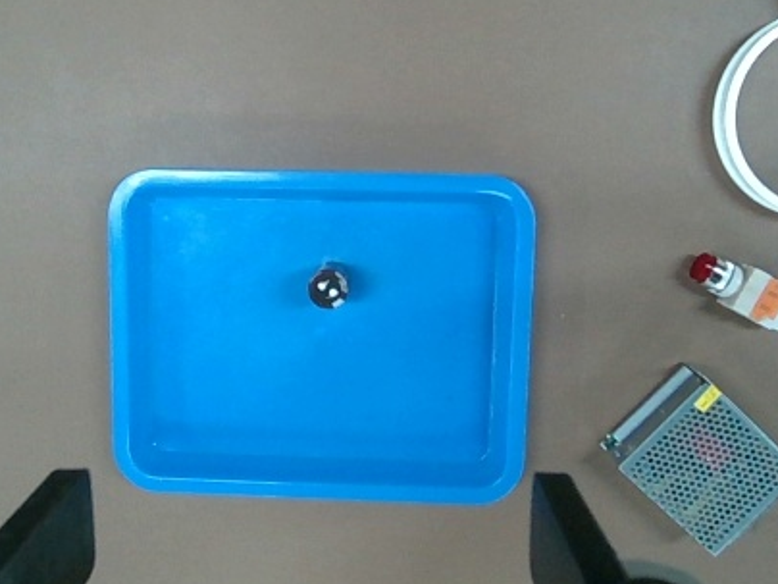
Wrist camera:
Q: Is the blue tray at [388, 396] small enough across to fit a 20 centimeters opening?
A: No.
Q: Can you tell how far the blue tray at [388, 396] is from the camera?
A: 61.7 centimeters.
